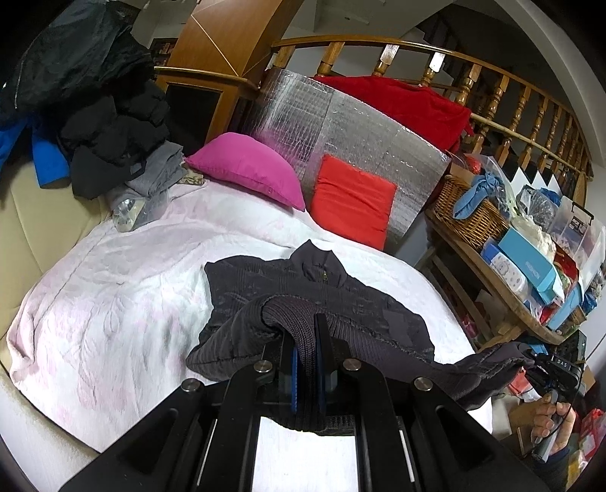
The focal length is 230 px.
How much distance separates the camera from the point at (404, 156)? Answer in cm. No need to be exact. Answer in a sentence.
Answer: In camera coordinates, the point at (404, 156) has a depth of 98 cm.
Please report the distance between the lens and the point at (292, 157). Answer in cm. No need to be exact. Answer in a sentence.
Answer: The distance from the camera to the point at (292, 157) comes out to 101 cm.
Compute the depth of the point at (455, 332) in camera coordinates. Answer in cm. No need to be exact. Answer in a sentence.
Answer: The z-distance from the camera to the point at (455, 332) is 67 cm.
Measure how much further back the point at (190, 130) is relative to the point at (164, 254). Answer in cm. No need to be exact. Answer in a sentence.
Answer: The point at (190, 130) is more remote from the camera than the point at (164, 254) by 30 cm.
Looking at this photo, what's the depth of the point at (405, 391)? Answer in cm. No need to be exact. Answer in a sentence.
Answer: The range from the camera to the point at (405, 391) is 7 cm.
